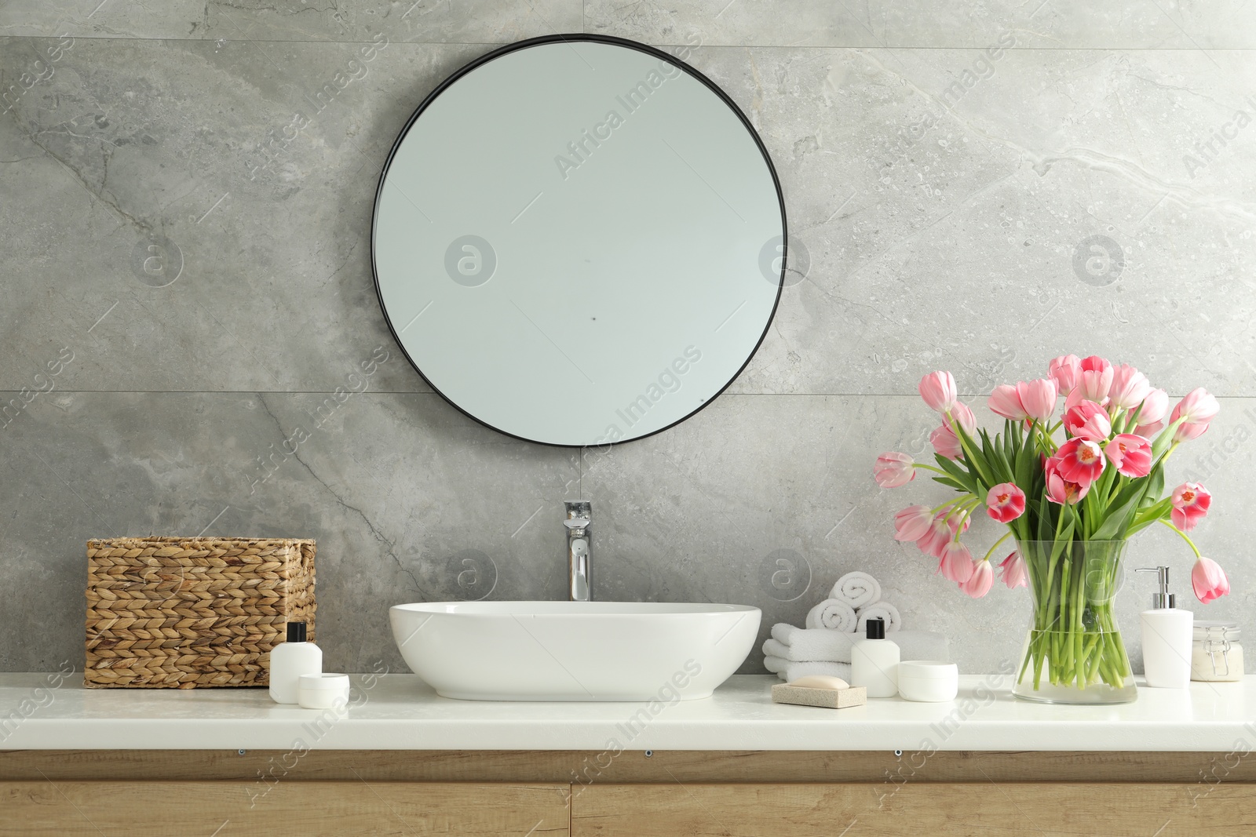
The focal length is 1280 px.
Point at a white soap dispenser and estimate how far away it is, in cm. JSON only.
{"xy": [1166, 638], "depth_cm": 179.6}
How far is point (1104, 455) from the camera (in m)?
1.658
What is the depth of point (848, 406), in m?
1.972
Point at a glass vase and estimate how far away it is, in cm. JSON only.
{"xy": [1074, 625], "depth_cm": 167.9}
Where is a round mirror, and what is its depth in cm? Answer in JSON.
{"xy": [579, 238], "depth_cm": 196.9}
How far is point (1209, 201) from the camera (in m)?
2.011
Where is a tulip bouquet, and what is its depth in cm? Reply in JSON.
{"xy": [1060, 504], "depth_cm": 168.2}
